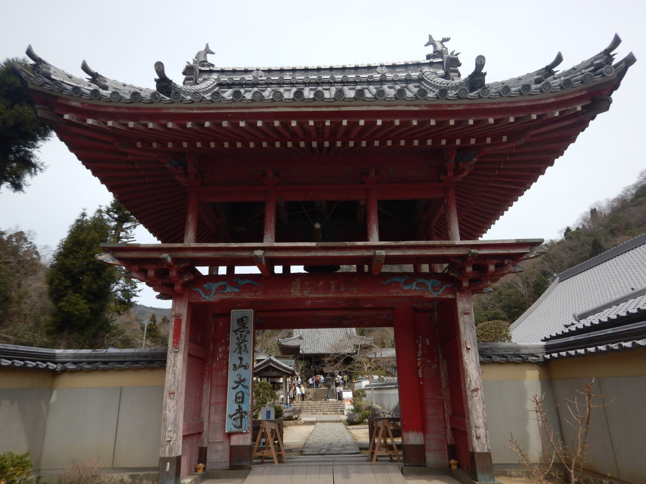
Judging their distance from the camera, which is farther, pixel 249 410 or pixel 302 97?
pixel 249 410

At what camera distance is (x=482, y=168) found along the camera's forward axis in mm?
7082

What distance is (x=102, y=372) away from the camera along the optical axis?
309 inches

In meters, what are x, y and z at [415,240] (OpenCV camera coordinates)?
(2.21, -0.04, 9.26)

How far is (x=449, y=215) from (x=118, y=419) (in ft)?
24.3

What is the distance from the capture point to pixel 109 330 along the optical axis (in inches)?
934

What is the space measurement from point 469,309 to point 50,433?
8.23 m

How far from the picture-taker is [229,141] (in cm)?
608

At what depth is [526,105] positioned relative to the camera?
217 inches

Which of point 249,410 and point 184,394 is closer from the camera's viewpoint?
point 184,394

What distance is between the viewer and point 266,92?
928 centimetres

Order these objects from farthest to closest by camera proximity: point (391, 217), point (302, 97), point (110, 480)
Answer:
1. point (391, 217)
2. point (110, 480)
3. point (302, 97)

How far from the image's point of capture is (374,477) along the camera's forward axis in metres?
6.42

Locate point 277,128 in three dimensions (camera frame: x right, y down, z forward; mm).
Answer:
(-671, -1686, 5738)

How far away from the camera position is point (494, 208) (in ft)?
27.8

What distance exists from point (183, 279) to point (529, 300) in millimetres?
43987

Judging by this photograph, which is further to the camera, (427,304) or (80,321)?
(80,321)

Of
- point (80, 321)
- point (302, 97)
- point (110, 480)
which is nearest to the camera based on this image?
point (302, 97)

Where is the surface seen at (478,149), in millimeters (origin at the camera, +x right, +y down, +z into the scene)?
(2590, -1541, 6465)

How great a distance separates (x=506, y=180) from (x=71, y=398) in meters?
9.56

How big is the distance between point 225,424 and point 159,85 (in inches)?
242

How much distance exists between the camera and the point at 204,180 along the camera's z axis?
696 centimetres

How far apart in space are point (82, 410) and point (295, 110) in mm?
7124
